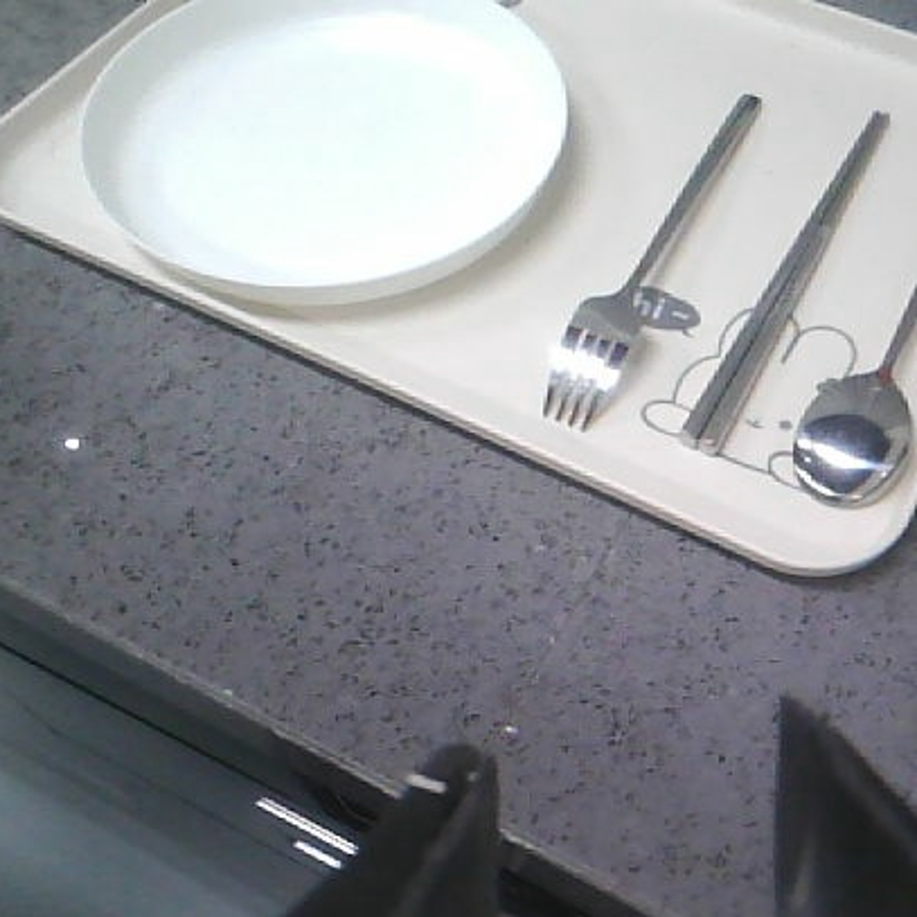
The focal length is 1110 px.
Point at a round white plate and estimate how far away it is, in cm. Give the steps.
Pixel: (296, 152)
Opposite edges: (82, 152), (559, 152)
Span in the image = 559 - 82 = 477 px
Real span: about 17.9 cm
Depth = focal length * real span / span in the image = 1110 * 17.9 / 477 = 41.7 cm
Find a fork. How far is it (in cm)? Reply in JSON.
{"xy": [607, 325], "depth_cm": 38.3}
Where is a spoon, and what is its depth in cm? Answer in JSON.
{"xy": [857, 426], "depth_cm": 36.7}
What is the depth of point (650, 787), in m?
0.313
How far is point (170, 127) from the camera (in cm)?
44.3
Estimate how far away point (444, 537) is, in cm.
35.4
